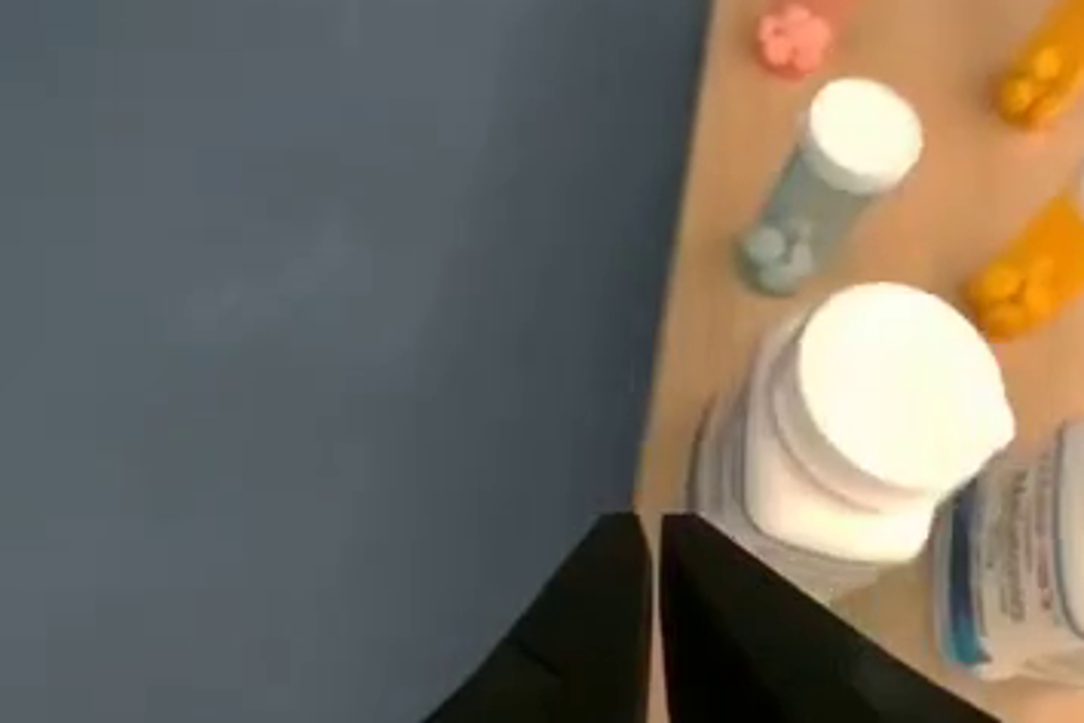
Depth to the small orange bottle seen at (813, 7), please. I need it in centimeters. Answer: The distance between the lens and the small orange bottle seen at (813, 7) is 28.1 centimeters.
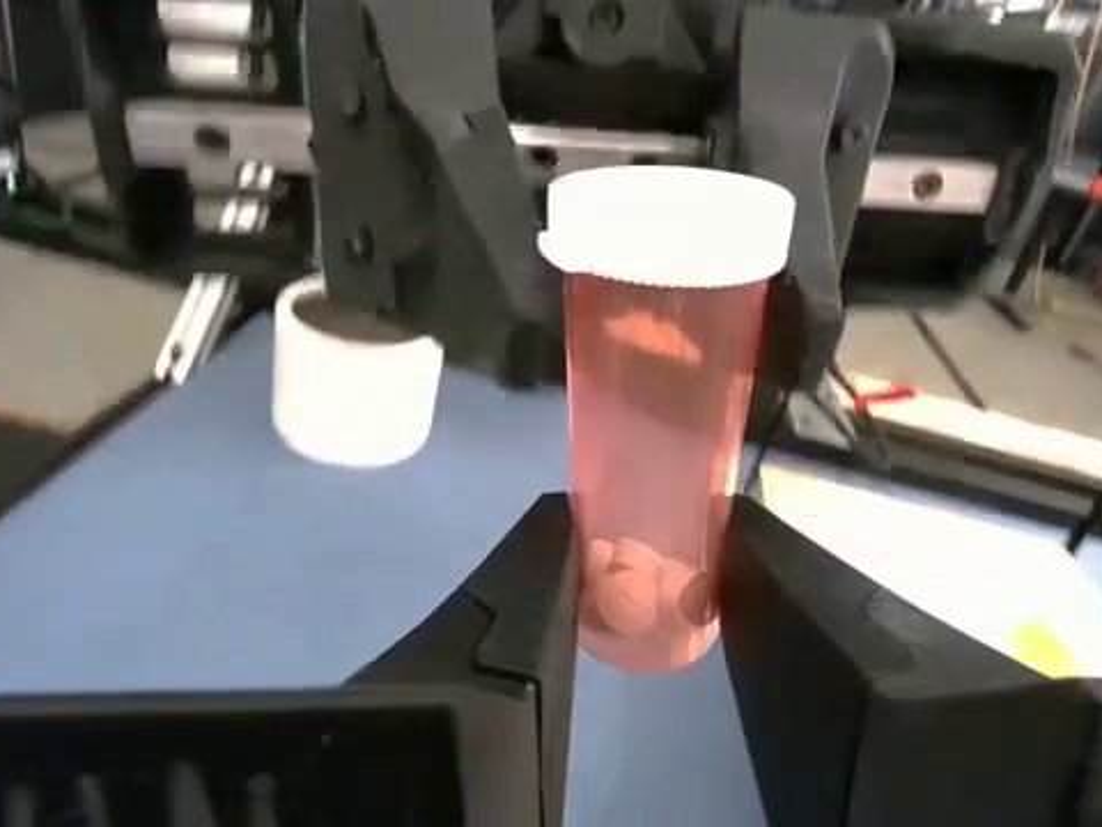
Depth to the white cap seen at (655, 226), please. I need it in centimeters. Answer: The distance between the lens and the white cap seen at (655, 226) is 7.1 centimeters.
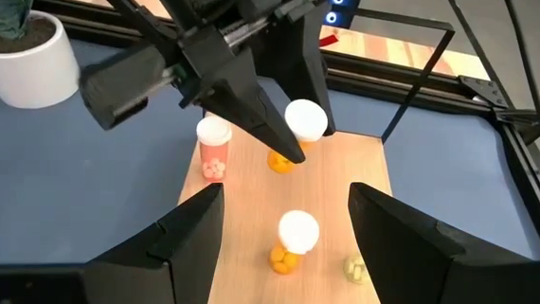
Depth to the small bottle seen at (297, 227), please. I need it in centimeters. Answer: The distance between the lens and the small bottle seen at (297, 227) is 19.7 centimeters.
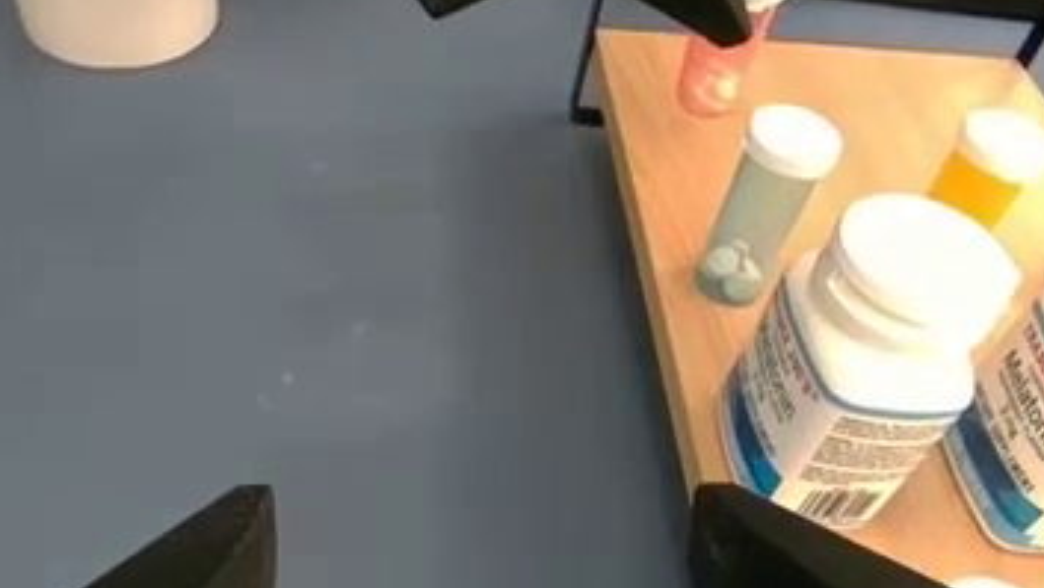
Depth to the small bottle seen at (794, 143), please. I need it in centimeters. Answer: The distance between the lens and the small bottle seen at (794, 143) is 27.3 centimeters.
